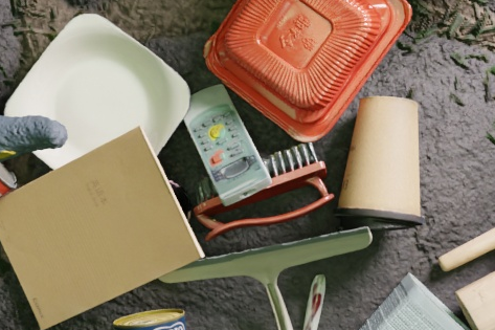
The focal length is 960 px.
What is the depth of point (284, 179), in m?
0.975
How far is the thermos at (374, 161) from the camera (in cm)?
99.2
